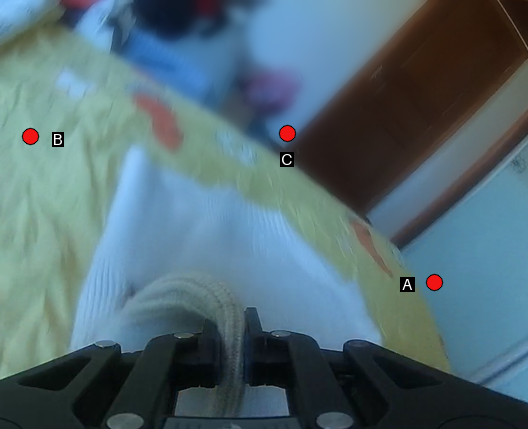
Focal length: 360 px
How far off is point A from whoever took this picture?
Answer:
It's roughly 1.376 metres from the lens.
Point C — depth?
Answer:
Approximately 2.446 metres.
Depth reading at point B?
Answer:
About 0.308 metres from the camera.
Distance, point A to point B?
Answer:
I get 1.489 metres.
